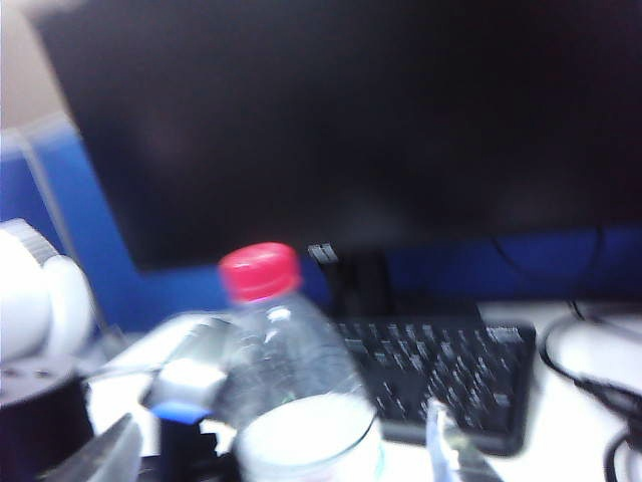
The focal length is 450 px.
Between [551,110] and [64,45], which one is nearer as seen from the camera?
[551,110]

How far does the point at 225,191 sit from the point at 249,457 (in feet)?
1.19

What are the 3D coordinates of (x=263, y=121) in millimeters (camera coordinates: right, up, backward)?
(-65, 121, -467)

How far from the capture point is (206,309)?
2.705 ft

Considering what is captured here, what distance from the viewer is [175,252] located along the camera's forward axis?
602mm

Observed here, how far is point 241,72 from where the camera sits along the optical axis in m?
0.46

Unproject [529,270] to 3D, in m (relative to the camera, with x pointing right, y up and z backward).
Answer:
(0.247, -0.038, -0.559)

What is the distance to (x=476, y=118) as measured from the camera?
38.1 centimetres

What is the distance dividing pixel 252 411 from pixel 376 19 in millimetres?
328

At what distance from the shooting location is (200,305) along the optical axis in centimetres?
82.6

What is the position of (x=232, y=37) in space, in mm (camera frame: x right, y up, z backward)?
(-92, 196, -445)

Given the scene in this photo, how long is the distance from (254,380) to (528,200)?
295mm

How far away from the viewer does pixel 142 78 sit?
19.95 inches

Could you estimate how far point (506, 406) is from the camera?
0.37m

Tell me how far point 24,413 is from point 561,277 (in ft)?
1.77

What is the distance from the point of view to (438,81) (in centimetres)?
38.2

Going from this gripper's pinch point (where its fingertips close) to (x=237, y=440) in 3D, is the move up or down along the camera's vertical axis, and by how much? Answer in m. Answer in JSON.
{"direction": "down", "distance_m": 0.054}

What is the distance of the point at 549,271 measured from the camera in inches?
21.69

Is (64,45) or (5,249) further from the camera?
(5,249)

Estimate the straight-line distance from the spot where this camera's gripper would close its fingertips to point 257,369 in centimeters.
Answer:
10.5

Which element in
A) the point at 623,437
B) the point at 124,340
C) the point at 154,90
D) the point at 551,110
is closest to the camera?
the point at 623,437

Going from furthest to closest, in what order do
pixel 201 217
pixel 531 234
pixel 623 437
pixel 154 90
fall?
1. pixel 201 217
2. pixel 154 90
3. pixel 531 234
4. pixel 623 437

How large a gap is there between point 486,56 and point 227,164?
0.933 feet

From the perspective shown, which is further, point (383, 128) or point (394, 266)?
point (394, 266)

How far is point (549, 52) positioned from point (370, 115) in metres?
0.15

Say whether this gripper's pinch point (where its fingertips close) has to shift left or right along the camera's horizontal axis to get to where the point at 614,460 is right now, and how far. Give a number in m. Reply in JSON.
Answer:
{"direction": "right", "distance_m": 0.210}

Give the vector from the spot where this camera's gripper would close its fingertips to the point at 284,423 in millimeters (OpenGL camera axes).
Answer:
(-9, -42, -102)
